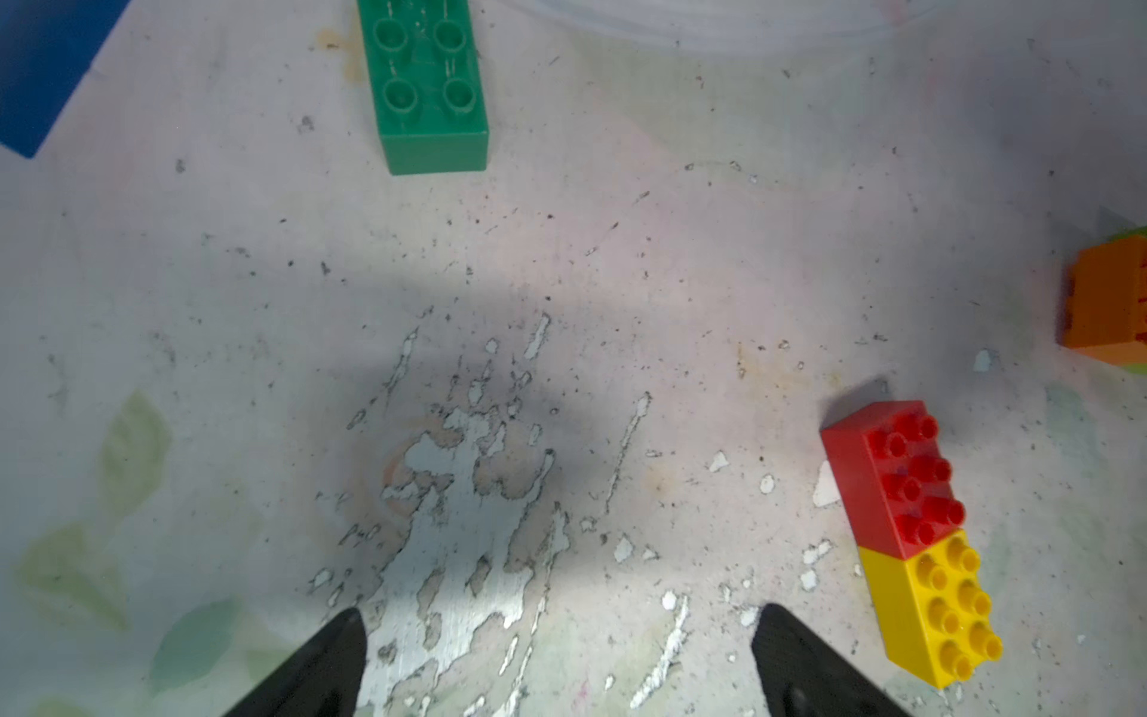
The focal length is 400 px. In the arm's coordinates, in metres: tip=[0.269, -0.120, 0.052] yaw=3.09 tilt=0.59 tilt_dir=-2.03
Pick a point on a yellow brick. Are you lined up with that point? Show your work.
Yellow brick: pixel (934, 606)
Going straight down, the gripper lands at: (528, 551)
Offset right in the image ≈ 0.148 m
Offset up in the image ≈ -0.023 m
Image right, in the arm's axes = (cos(yaw), sin(yaw)) = (cos(3.09), sin(3.09)) = (-0.999, 0.052)
Image up, in the arm's axes = (-sin(yaw), cos(yaw)) = (-0.052, -0.999)
Move = offset right × image right + offset up × image up = 0.148 × (-0.999, 0.052) + (-0.023) × (-0.052, -0.999) = (-0.147, 0.031) m
Target = tip + move = (0.269, -0.120) + (-0.147, 0.031) = (0.122, -0.089) m
Length of the move = √((-0.147)² + 0.031²) = 0.150 m
Lined up (within 0.02 m)? 0.150 ≥ 0.02, so no
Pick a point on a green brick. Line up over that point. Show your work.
Green brick: pixel (416, 33)
Going straight down, the gripper lands at: (528, 551)
Offset right in the image ≈ -0.037 m
Offset up in the image ≈ 0.147 m
Image right, in the arm's axes = (cos(yaw), sin(yaw)) = (cos(3.09), sin(3.09)) = (-0.999, 0.052)
Image up, in the arm's axes = (-sin(yaw), cos(yaw)) = (-0.052, -0.999)
Move = offset right × image right + offset up × image up = -0.037 × (-0.999, 0.052) + 0.147 × (-0.052, -0.999) = (0.029, -0.149) m
Target = tip + move = (0.269, -0.120) + (0.029, -0.149) = (0.298, -0.269) m
Length of the move = √(0.029² + (-0.149)²) = 0.152 m
Lined up before moving (within 0.02 m)? 0.152 ≥ 0.02, so no
